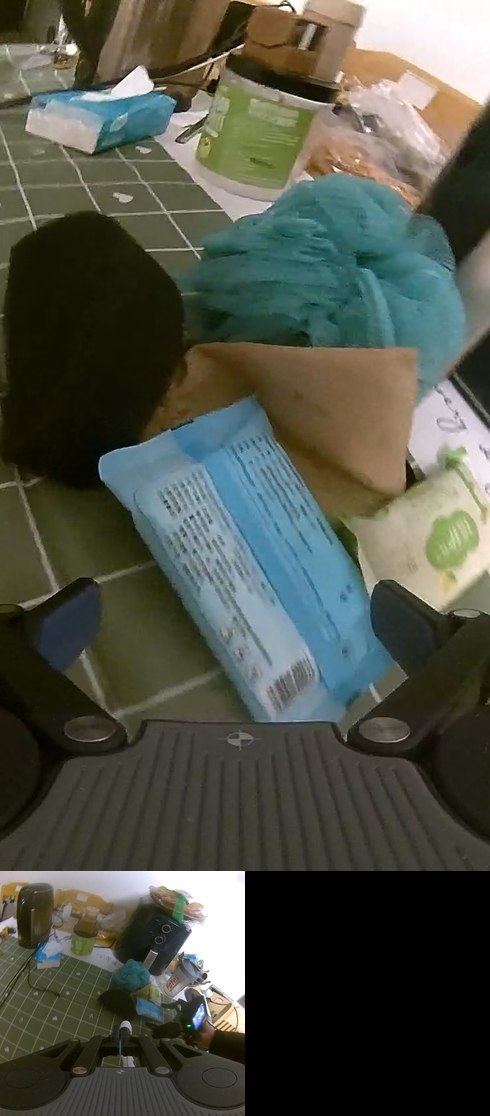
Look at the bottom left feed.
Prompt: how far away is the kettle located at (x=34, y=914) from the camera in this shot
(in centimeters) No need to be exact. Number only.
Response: 36

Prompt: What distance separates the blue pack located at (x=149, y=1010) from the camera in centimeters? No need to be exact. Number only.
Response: 47

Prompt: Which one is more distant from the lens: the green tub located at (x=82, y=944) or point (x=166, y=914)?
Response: green tub located at (x=82, y=944)

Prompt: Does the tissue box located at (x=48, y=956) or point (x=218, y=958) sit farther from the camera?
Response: point (x=218, y=958)

